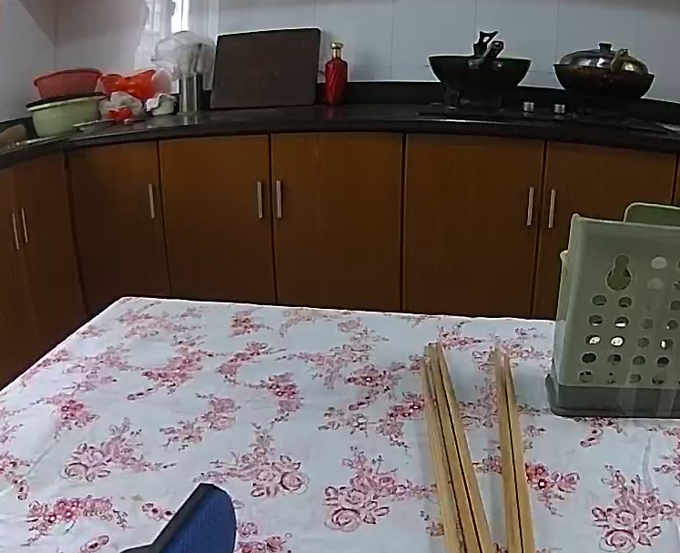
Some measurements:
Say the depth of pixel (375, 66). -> about 192 cm
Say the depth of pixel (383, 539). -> about 26 cm
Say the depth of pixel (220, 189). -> about 160 cm
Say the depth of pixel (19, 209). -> about 149 cm
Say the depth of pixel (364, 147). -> about 147 cm
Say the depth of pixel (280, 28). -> about 196 cm
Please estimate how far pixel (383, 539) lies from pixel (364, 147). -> about 130 cm
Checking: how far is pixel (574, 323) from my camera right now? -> about 33 cm
